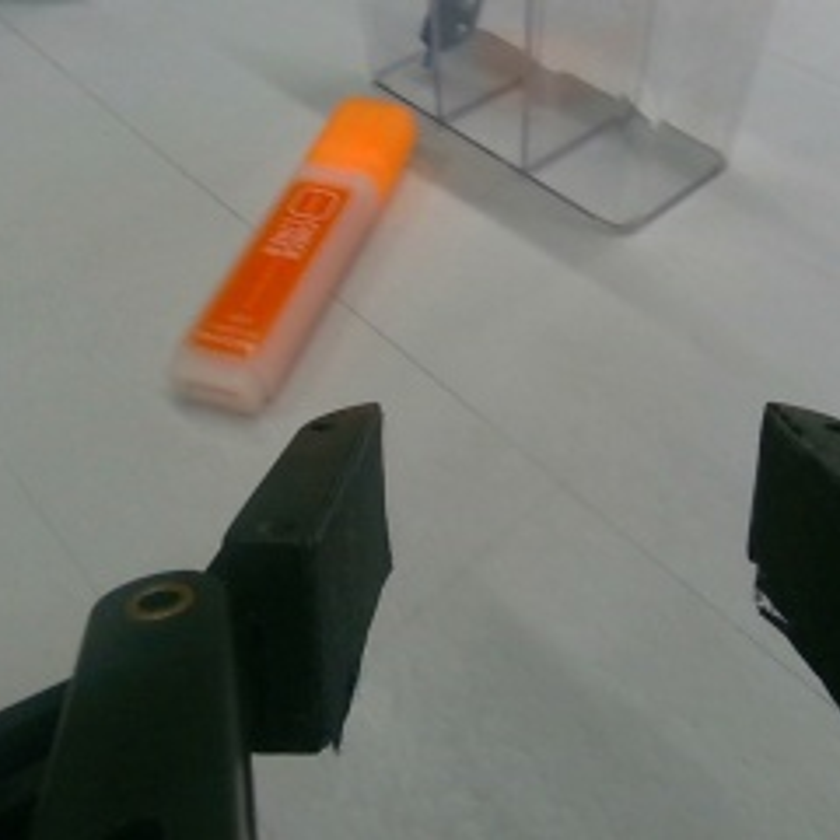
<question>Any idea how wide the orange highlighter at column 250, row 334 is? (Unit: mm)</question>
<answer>25 millimeters</answer>
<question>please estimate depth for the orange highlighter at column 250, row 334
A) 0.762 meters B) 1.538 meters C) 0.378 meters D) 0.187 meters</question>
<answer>D</answer>
